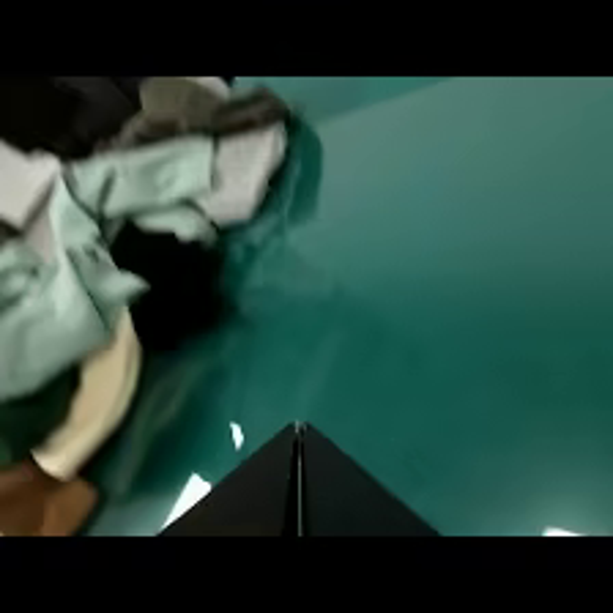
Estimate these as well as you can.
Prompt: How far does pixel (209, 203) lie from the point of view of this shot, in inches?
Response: Roughly 27.1in

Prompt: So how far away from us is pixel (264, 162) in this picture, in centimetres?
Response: Roughly 69.5cm

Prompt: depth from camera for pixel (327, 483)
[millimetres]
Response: Roughly 130mm

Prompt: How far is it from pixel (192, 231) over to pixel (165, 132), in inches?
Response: Roughly 4.9in

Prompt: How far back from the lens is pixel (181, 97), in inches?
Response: Roughly 27.4in

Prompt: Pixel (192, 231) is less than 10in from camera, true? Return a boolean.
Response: False

